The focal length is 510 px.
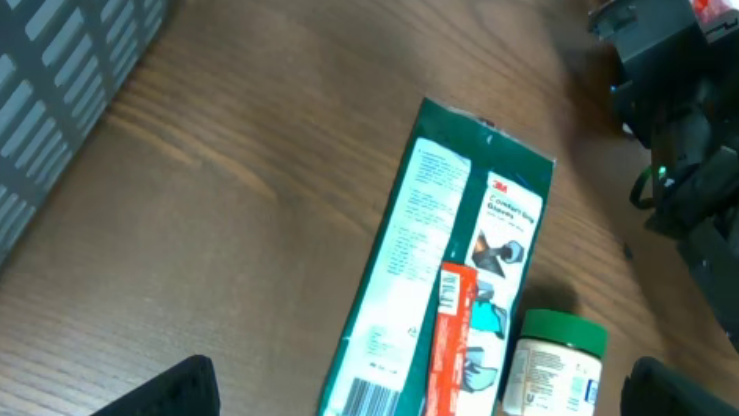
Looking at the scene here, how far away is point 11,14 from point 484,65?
0.368 metres

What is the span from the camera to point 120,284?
354 mm

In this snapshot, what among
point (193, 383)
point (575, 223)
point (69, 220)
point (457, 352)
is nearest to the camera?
point (193, 383)

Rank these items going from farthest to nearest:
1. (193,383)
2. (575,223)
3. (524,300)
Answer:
(575,223) → (524,300) → (193,383)

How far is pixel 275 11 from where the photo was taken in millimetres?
421

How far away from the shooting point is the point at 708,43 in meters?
0.316

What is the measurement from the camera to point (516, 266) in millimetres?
427

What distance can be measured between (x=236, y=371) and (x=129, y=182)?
0.150 m

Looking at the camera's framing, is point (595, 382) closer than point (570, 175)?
Yes

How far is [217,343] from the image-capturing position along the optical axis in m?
0.364

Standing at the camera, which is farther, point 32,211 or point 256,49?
point 256,49

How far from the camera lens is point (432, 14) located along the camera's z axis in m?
0.462

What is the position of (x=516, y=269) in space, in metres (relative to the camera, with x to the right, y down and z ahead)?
(0.127, 0.052, 0.426)

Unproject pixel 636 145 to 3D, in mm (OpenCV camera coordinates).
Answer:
(277, -65, 503)

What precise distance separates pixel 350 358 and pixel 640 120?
11.13 inches

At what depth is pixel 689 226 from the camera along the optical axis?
0.292 metres

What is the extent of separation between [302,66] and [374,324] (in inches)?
8.35

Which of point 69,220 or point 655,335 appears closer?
point 69,220

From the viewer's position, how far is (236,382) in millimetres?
362

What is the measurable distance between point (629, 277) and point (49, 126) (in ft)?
1.543

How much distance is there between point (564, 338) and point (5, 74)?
1.193ft

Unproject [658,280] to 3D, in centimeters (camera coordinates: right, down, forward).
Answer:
(28.6, 7.2, 47.9)

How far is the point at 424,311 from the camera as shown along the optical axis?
391 mm
